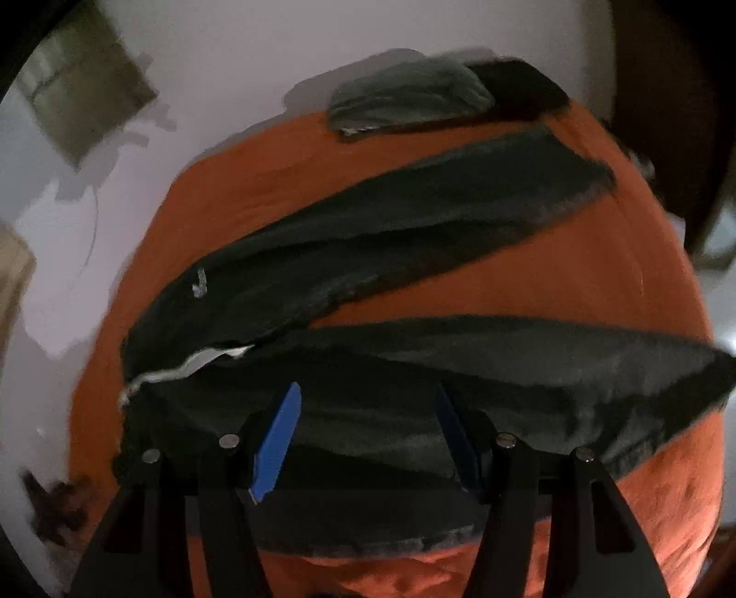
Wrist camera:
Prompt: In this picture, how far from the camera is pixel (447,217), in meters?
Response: Looks like 0.381 m.

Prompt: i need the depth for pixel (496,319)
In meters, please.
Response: It's 0.301 m away.

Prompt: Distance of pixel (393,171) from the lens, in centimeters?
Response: Maybe 46.3 cm.

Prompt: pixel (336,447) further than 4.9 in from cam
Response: yes

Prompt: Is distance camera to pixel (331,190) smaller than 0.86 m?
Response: yes

